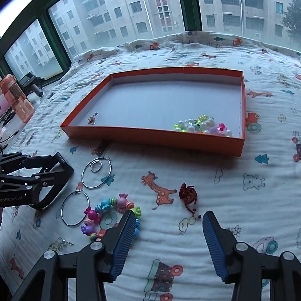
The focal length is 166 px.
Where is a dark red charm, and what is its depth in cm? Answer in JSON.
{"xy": [187, 193], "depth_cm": 16.6}
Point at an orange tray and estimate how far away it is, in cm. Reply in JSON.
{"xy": [156, 138], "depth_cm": 19.7}
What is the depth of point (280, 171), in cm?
16.4
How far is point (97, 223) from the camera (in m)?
0.17
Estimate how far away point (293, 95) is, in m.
0.24
